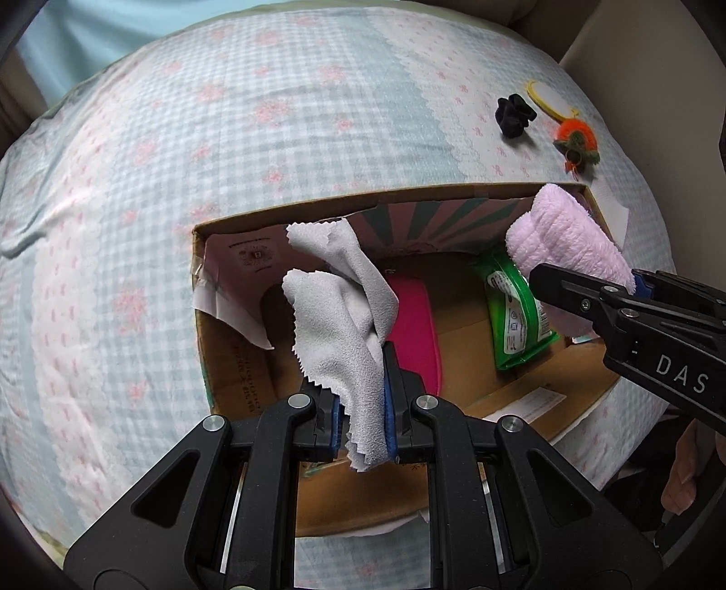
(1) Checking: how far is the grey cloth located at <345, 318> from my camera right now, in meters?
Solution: roughly 0.100 m
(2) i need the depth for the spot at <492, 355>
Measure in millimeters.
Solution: roughly 230 mm
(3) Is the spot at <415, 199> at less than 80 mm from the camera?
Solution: no
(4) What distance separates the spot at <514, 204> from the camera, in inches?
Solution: roughly 7.2 in
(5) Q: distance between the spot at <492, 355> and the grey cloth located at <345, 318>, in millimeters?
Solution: roughly 189 mm
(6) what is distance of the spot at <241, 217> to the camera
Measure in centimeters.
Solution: roughly 13.7 cm
